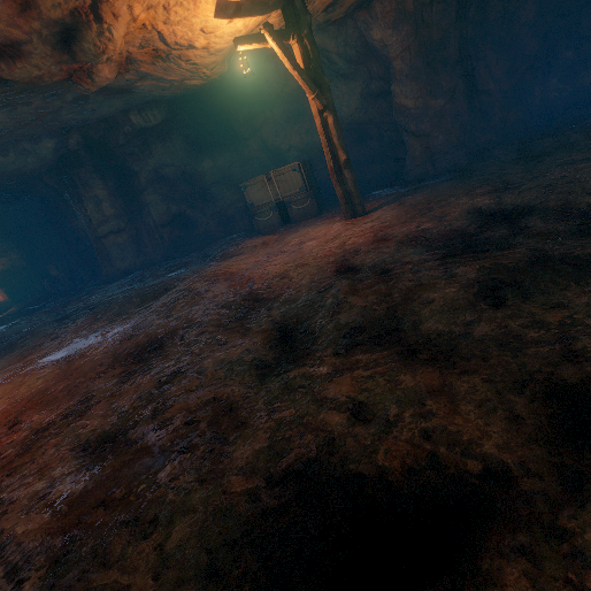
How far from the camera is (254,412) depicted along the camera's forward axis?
8.97 feet

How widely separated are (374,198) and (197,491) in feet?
33.0

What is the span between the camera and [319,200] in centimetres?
1239

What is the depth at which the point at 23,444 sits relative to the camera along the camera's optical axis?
12.1ft

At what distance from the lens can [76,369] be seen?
5215 mm

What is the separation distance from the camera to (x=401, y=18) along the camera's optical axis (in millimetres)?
9660

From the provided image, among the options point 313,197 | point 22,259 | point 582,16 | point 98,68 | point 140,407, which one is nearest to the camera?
point 140,407

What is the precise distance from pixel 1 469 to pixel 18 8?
6776mm

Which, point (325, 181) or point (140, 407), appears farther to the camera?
point (325, 181)

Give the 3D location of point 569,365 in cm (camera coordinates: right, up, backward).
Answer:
(156, -39, -200)

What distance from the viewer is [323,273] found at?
218 inches

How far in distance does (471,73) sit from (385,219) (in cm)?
790

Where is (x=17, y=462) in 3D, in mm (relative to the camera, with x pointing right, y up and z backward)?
(-2415, -1460, -3389)

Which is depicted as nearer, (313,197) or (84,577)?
(84,577)

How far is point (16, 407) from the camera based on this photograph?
15.4 feet

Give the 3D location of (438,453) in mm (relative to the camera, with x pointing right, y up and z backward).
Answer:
(733, -803, -1836)

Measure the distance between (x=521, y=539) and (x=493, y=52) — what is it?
15086 millimetres

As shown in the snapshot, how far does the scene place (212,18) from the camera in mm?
7330

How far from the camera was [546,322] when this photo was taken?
7.98 feet

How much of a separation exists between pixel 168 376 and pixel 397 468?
268 centimetres

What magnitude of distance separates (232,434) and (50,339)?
6805 mm

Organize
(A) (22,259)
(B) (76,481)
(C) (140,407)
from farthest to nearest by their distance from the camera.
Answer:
(A) (22,259), (C) (140,407), (B) (76,481)

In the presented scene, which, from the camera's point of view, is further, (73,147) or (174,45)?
(73,147)
